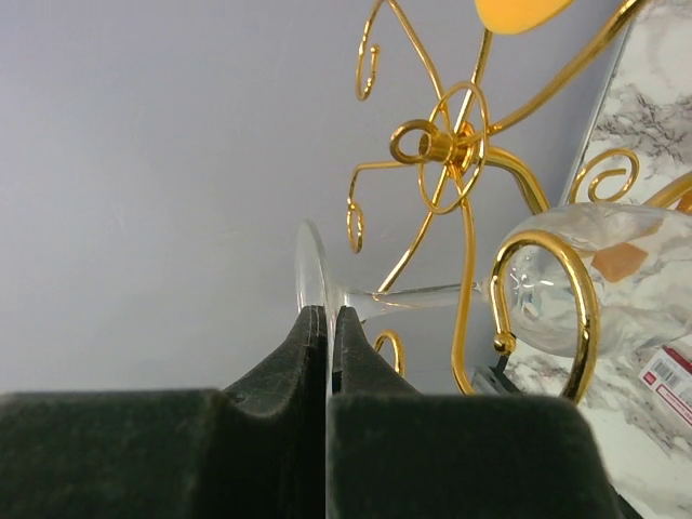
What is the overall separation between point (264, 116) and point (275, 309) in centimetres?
22.8

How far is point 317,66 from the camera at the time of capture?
43.8cm

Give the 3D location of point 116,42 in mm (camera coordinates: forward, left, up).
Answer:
(388, 216, 204)

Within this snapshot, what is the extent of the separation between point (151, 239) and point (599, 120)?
1.720ft

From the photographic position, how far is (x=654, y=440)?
0.399 metres

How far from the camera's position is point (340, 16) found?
0.426 m

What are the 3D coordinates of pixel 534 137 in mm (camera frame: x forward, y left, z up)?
(527, -232, 156)

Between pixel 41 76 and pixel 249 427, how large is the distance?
475 millimetres

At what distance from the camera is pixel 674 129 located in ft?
1.328

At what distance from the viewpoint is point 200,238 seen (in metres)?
0.470

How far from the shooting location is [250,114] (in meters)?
0.438

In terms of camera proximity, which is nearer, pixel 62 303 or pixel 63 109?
pixel 63 109

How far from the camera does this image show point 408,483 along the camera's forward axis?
29mm

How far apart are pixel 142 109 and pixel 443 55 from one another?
32.2 centimetres

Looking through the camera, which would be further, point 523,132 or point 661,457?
point 523,132

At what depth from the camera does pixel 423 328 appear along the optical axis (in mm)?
600

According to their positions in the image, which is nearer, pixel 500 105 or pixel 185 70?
pixel 185 70
